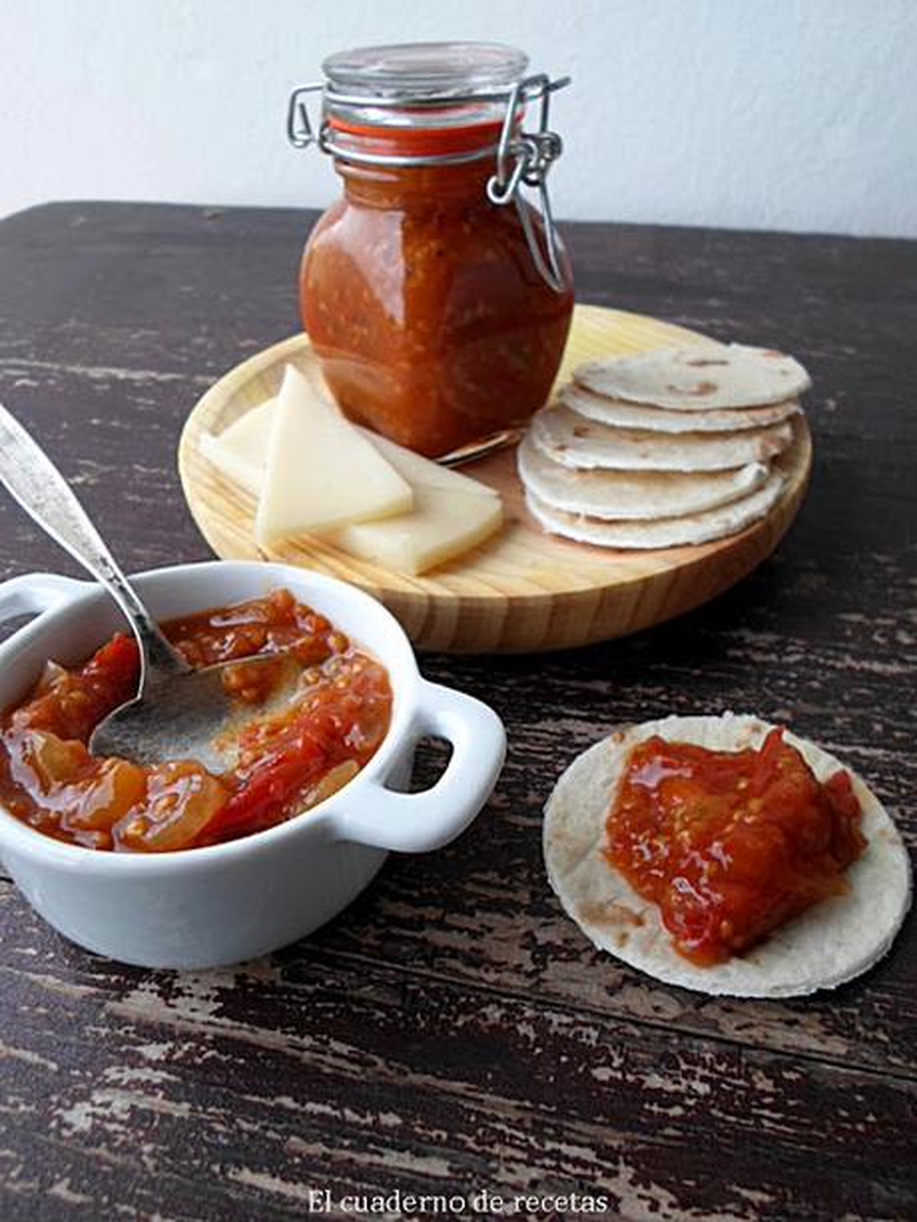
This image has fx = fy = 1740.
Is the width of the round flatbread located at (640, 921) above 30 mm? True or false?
true
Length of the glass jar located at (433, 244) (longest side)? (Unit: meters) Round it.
0.12 m
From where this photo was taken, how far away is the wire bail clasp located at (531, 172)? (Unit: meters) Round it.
0.50 m
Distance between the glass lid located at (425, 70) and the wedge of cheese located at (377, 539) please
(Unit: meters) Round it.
0.13 m
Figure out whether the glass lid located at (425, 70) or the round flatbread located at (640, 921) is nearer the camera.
the round flatbread
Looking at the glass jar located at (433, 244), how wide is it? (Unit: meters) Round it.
0.07 m
